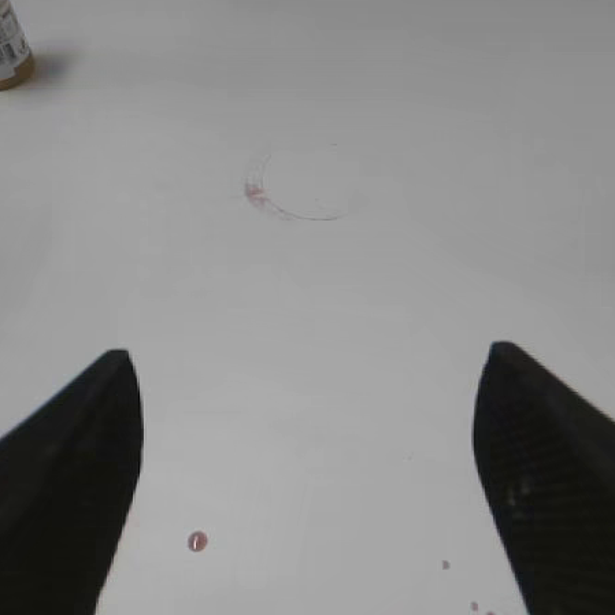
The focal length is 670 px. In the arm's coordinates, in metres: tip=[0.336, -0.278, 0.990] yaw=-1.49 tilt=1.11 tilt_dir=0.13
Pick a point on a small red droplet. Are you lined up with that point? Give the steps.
Small red droplet: at (199, 543)
Going straight down, the gripper lands: below the image
Offset right in the image ≈ -0.069 m
Offset up in the image ≈ 0.041 m
Image right, in the arm's axes = (cos(yaw), sin(yaw)) = (cos(-1.49), sin(-1.49)) = (0.081, -0.997)
Image up, in the arm's axes = (-sin(yaw), cos(yaw)) = (0.997, 0.081)
Move = offset right × image right + offset up × image up = -0.069 × (0.081, -0.997) + 0.041 × (0.997, 0.081) = (0.035, 0.072) m
Goal = tip + move = (0.336, -0.278) + (0.035, 0.072) = (0.371, -0.206) m
Distance to move = √(0.035² + 0.072²) = 0.080 m
Lined up (within 0.02 m)? 0.080 ≥ 0.02, so no
